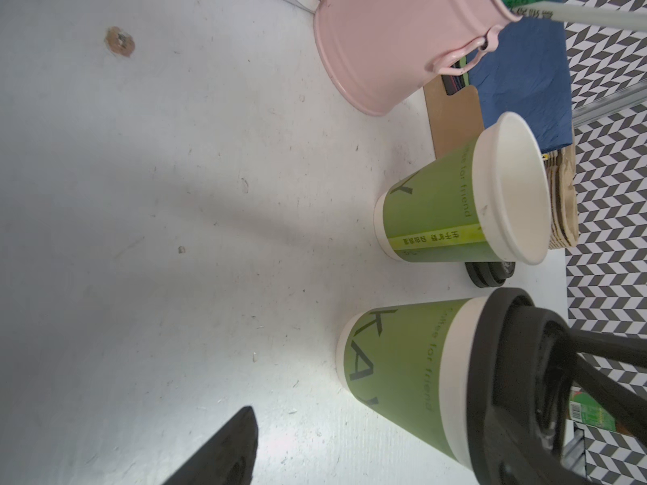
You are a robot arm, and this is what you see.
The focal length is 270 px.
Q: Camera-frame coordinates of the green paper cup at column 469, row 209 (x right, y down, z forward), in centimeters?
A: (6.7, -2.9, 16.6)
